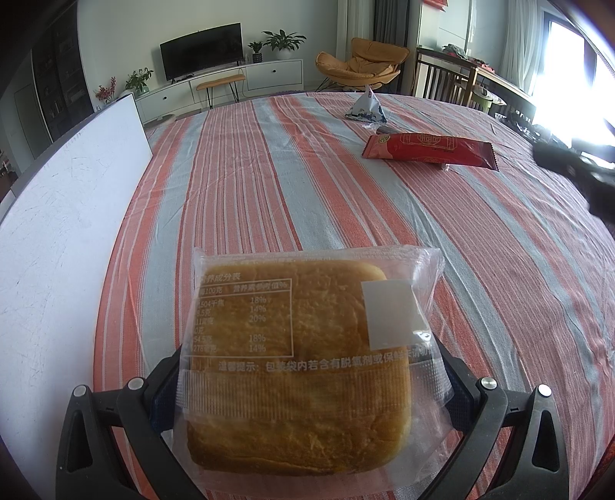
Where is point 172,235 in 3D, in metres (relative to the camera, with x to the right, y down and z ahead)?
(-0.105, -0.022, 0.156)

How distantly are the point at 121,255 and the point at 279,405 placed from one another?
173mm

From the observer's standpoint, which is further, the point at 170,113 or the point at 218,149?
the point at 170,113

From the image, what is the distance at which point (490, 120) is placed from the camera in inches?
16.79

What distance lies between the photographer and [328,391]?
62 millimetres

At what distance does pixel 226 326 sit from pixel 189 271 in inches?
3.19

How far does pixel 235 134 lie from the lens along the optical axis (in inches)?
10.14

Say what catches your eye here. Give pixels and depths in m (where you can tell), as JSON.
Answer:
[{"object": "blue-white pyramid-shaped pouch", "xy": [367, 106], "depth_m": 0.268}, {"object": "white box wall", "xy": [58, 215]}, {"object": "long red snack packet", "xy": [429, 150], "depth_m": 0.183}, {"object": "clear printed wrapper", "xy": [296, 358]}]

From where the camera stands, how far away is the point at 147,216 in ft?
0.56

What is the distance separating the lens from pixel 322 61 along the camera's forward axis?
1405mm

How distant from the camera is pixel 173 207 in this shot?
17.5 centimetres

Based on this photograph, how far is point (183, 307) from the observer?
0.401ft

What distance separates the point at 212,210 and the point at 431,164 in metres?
0.22

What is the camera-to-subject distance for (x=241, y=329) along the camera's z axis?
7.4 centimetres

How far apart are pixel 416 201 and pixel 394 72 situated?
6.293 ft

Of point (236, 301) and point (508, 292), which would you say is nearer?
point (236, 301)

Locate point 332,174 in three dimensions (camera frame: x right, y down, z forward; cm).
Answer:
(1.9, -7.9, 19.6)

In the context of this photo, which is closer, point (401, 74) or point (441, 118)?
point (441, 118)
